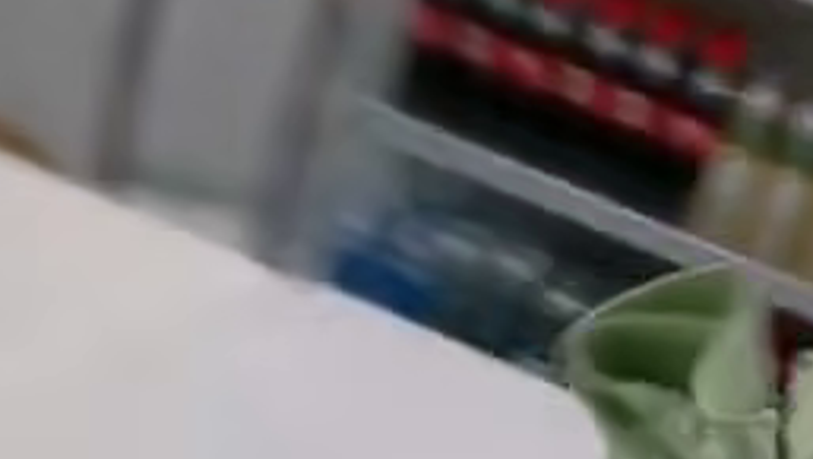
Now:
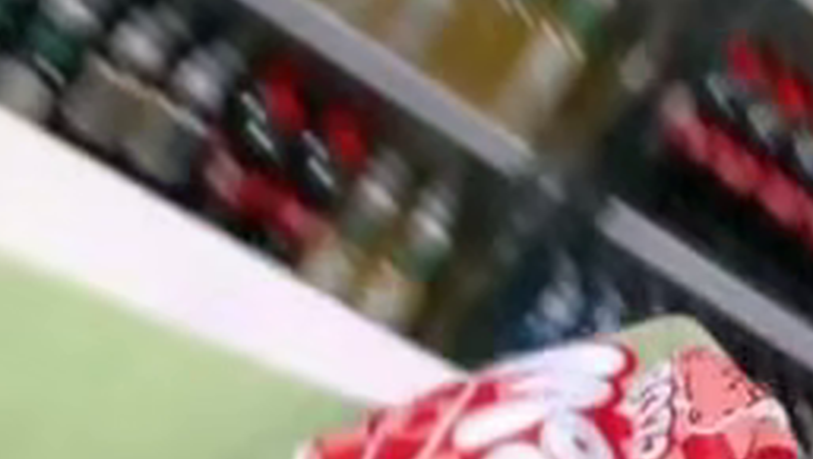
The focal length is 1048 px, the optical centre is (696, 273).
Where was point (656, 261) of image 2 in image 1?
out of view
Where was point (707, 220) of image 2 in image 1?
out of view
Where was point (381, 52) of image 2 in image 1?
out of view
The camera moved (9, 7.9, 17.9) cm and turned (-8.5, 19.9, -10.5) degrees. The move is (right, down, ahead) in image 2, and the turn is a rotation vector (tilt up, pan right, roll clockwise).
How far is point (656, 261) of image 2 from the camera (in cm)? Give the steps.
Match in image 1: out of view, so can't triangulate
Depth: about 124.6 cm
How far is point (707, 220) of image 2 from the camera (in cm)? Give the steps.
Match in image 1: out of view, so can't triangulate
Depth: about 128.5 cm
